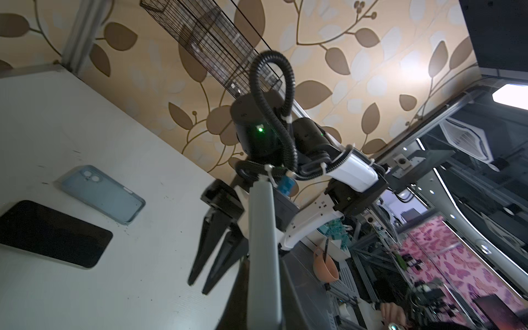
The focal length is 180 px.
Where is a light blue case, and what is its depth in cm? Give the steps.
Position in the image: (88, 184)
Endpoints: (93, 207), (111, 178)
Span in the image = √((111 - 93)² + (207 - 178)²) = 34 px
Actual span ≈ 7.3 cm
Distance from the camera = focal length × actual span / span in the image = 180 × 7.3 / 34 = 38.6 cm
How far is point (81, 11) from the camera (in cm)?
50.6
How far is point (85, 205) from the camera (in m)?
0.38
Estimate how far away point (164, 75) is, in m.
0.62
